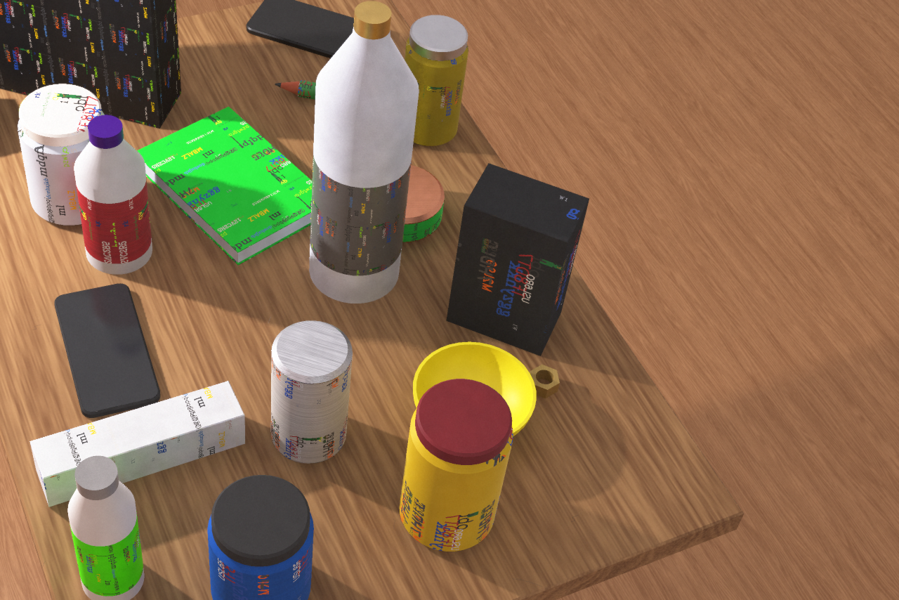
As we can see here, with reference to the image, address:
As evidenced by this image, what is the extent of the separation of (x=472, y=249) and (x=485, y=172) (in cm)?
6.9

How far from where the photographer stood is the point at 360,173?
3.940ft

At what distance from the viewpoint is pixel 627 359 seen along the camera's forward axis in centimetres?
131.9

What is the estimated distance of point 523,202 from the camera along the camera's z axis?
1218 mm

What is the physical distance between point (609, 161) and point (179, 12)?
984 millimetres

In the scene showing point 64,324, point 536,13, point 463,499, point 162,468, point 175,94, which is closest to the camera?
point 463,499

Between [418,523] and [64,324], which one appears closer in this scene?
[418,523]

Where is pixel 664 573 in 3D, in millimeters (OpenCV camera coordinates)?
(340, 433, 2198)

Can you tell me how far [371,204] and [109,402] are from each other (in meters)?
0.288

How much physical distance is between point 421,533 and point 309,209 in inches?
15.17

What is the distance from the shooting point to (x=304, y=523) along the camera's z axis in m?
1.039

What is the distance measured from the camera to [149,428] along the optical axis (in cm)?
116.0

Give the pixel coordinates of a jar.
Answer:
(260, 541)

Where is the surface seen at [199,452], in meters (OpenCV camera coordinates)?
(-0.215, 0.131, 1.190)

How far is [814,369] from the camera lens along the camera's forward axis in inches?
98.83

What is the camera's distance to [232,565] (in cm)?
103.0

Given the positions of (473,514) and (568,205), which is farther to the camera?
(568,205)

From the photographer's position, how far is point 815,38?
316.3 centimetres
